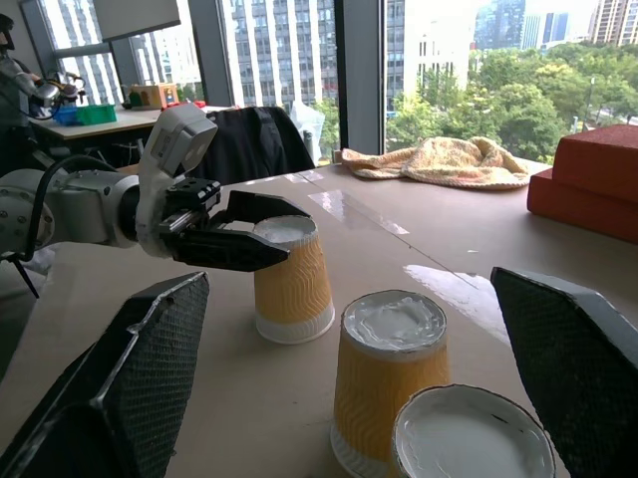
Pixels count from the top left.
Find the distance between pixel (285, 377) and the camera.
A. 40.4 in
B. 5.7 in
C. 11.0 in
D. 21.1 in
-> C. 11.0 in
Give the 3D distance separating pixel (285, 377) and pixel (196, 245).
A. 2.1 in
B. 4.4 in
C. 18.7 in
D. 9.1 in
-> B. 4.4 in
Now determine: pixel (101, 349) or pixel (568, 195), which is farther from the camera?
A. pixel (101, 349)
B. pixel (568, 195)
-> B. pixel (568, 195)
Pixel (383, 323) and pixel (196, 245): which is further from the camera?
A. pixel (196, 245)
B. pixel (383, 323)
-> A. pixel (196, 245)
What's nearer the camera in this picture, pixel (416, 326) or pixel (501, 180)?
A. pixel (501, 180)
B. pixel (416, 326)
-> B. pixel (416, 326)
